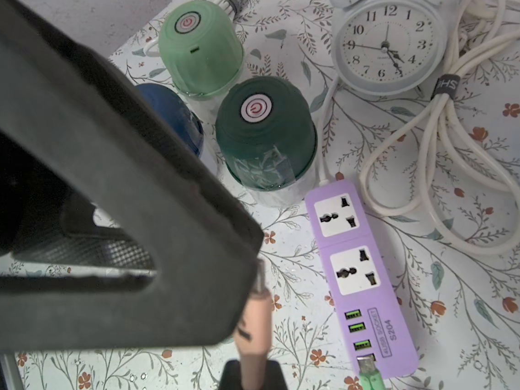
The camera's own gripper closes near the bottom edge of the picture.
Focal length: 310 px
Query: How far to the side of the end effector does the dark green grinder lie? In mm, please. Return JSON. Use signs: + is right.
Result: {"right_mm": 7}
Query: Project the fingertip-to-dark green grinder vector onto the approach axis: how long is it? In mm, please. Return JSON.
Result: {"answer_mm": 175}
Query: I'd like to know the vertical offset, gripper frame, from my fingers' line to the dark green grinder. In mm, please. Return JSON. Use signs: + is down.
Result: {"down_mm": -26}
